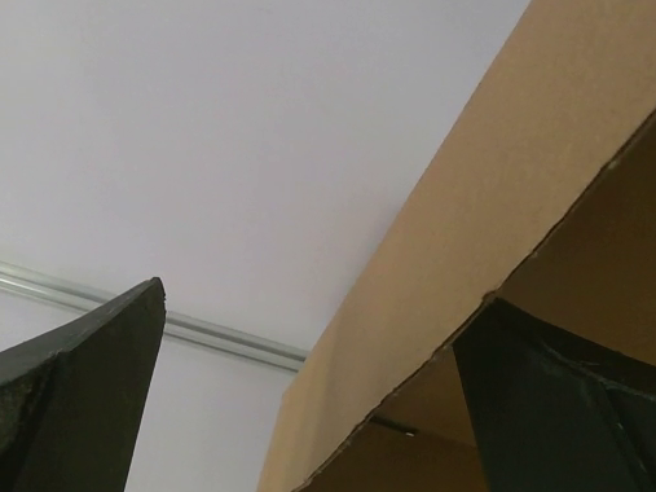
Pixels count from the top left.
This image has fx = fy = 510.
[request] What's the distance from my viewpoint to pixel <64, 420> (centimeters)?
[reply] It's roughly 9 cm from the lens.
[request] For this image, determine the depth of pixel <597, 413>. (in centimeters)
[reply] The camera is 7 cm from pixel <597, 413>.
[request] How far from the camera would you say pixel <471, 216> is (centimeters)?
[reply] Roughly 9 cm.
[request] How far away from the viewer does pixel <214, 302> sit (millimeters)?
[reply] Somewhere near 722 mm.
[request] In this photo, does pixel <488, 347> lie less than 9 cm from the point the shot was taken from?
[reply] No
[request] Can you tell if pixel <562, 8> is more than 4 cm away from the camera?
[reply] Yes
